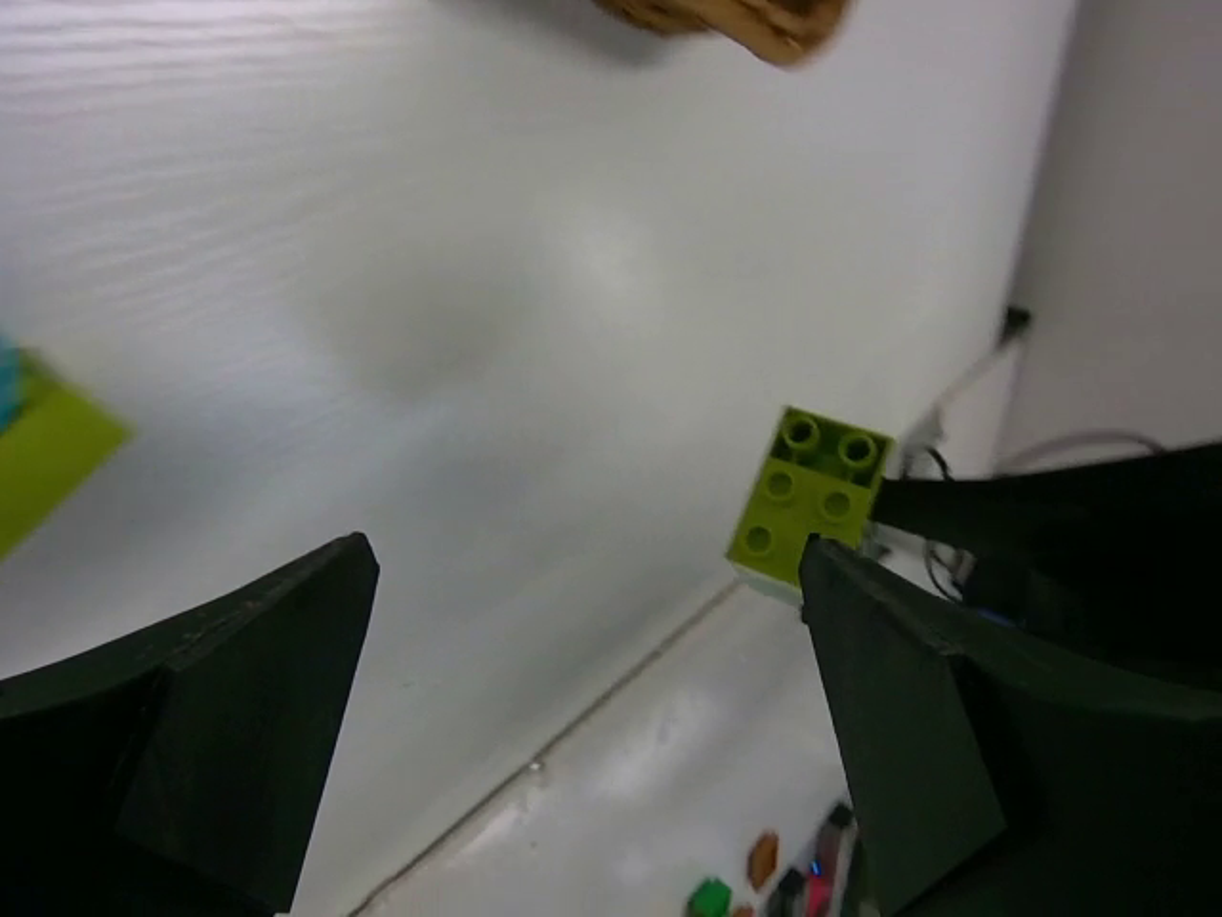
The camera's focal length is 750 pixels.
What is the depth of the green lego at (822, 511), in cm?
20.0
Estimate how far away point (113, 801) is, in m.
0.073
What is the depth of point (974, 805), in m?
0.080
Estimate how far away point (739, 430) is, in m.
0.435
